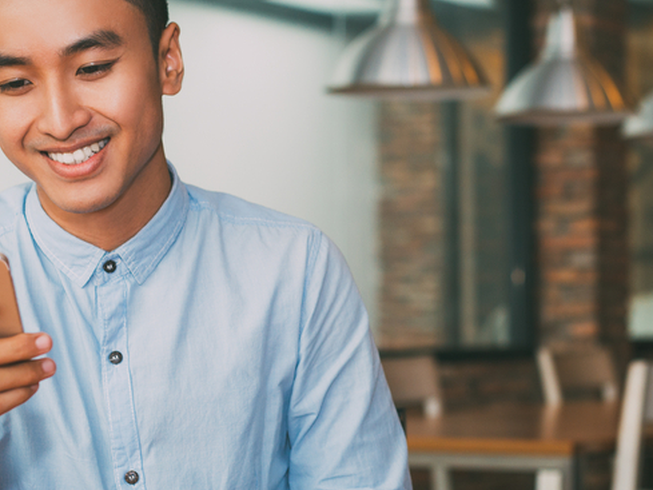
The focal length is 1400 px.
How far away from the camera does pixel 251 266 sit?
144 cm

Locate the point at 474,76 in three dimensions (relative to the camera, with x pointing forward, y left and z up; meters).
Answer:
(3.74, -0.39, 0.45)

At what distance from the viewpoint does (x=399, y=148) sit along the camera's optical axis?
5.40 metres

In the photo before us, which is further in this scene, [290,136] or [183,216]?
[290,136]

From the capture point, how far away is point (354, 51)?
12.2 ft

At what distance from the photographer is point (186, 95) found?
4.47 meters

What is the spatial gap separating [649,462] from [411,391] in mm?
2387

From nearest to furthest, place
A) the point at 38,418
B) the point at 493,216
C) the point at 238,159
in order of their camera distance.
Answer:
the point at 38,418 → the point at 238,159 → the point at 493,216

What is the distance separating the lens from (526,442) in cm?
303

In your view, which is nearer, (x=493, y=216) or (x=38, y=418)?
(x=38, y=418)

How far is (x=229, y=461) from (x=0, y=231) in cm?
34

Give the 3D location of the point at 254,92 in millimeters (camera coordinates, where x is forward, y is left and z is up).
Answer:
(4751, 243, 513)

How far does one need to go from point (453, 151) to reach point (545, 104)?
166 centimetres

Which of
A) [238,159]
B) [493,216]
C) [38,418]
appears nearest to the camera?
[38,418]

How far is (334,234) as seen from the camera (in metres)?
5.15

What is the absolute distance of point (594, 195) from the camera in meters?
5.82

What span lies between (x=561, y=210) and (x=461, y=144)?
56 centimetres

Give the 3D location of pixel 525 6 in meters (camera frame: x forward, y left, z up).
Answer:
(5.97, -0.84, 1.01)

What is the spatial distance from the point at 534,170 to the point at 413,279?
2.89ft

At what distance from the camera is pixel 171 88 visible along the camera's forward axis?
1428 mm

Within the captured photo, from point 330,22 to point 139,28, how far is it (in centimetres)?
386

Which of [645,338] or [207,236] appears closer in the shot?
[207,236]

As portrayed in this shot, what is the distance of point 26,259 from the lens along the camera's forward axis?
1429 millimetres
